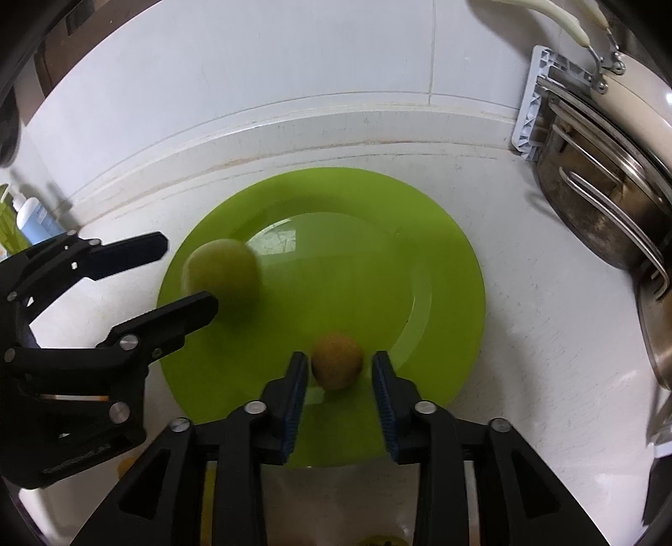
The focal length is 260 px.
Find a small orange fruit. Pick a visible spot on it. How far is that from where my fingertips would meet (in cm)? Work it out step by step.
Where the fingertips would meet: pixel (342, 359), depth: about 12.9 cm
Small orange fruit: pixel (337, 360), depth: about 11.7 cm
Ahead = object depth - fingertip depth = 11.7 - 12.9 = -1.2 cm
Right of the fingertips: about -0.3 cm
Down from the fingertips: about -0.3 cm
Straight-line distance = sqrt(ahead^2 + right^2 + down^2) = sqrt((-1.2)^2 + (-0.3)^2 + (-0.3)^2) = 1.3 cm
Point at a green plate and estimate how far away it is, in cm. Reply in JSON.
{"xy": [441, 269], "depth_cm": 15.4}
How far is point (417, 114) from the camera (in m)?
0.236
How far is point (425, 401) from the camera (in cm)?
7.9
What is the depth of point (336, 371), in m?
0.116
